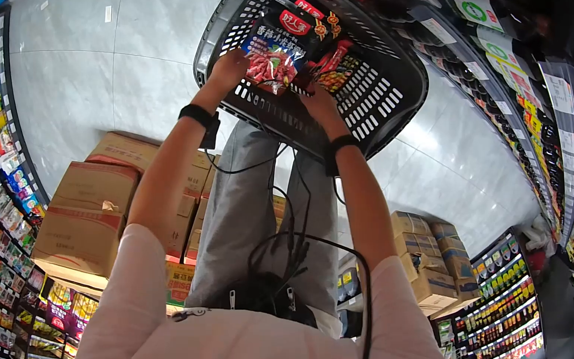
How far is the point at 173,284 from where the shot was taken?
2.154 feet

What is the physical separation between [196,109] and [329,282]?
0.427 metres

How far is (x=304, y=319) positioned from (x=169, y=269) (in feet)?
1.893

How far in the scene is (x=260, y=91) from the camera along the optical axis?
61.8cm

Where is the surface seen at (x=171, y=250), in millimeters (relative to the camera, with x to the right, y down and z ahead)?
(-404, 250, 707)

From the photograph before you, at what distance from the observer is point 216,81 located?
1.079ft

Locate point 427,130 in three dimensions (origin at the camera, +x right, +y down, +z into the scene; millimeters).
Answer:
(771, -265, 1059)

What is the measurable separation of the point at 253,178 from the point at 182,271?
436 mm

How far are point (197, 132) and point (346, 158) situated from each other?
24.0cm

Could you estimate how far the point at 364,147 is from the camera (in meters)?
0.618

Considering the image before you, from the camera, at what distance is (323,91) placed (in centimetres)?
45.3

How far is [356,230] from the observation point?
0.320 m

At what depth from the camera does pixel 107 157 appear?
866 millimetres

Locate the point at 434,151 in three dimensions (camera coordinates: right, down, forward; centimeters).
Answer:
(85.7, -16.3, 112.1)

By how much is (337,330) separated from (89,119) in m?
1.436

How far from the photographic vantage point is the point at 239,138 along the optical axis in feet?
2.359

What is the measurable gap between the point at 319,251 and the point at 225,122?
2.570 ft

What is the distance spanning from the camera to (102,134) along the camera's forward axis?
953mm
